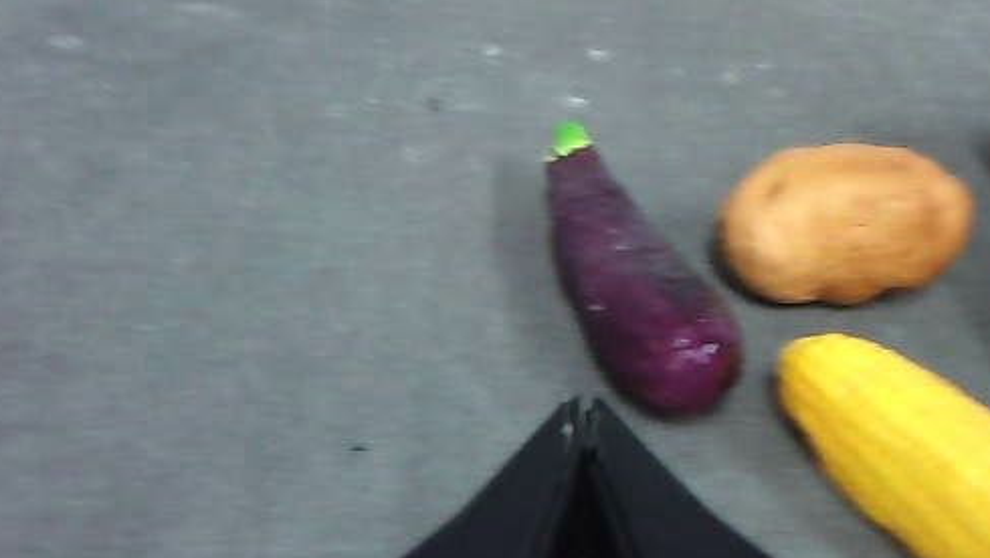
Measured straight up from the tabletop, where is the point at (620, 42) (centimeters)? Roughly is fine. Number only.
0

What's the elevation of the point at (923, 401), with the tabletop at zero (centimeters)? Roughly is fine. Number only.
4

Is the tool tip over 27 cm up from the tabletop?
no

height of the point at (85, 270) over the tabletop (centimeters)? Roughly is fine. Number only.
0

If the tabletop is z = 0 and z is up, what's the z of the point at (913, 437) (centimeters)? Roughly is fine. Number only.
4

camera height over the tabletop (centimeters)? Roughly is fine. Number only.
21

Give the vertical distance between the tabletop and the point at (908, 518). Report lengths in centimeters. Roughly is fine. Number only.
2

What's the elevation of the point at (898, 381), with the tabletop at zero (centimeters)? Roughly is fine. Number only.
4

